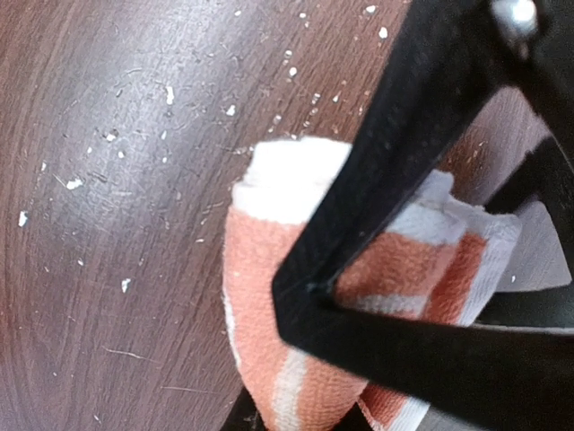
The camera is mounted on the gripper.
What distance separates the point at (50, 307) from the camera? 9.7 centimetres, roughly.
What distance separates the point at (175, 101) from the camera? 8.9 centimetres, roughly.
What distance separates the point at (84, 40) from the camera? 7.9 centimetres, roughly.
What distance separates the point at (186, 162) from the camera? 9.3 centimetres, roughly.
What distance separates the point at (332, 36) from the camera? 8.9 centimetres, roughly.
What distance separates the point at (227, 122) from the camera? 9.2 centimetres, roughly.
